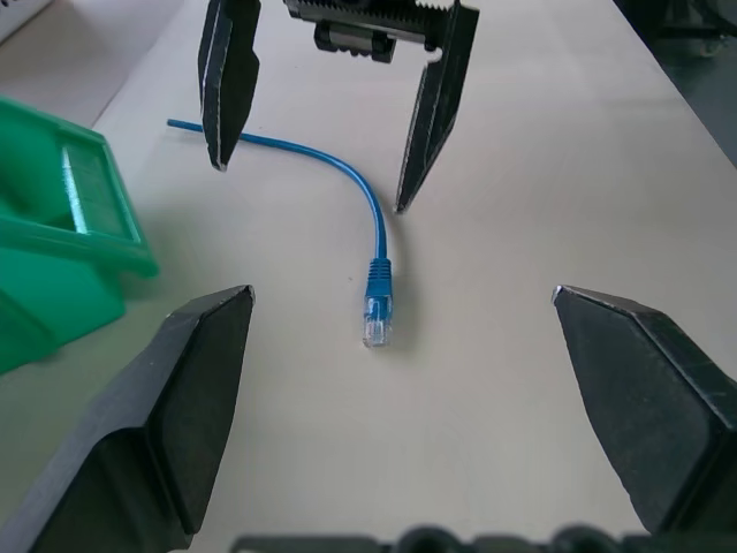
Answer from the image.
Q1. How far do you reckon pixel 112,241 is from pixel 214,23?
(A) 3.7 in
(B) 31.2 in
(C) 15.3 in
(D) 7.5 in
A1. A

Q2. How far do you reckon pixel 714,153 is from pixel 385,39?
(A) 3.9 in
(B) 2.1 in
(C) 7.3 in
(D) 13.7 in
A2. C

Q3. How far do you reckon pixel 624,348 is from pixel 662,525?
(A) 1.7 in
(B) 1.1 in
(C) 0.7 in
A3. B

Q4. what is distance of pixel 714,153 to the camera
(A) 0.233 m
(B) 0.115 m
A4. A

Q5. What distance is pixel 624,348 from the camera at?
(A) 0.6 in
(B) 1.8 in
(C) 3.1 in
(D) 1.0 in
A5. C

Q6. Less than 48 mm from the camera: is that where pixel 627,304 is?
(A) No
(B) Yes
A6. A

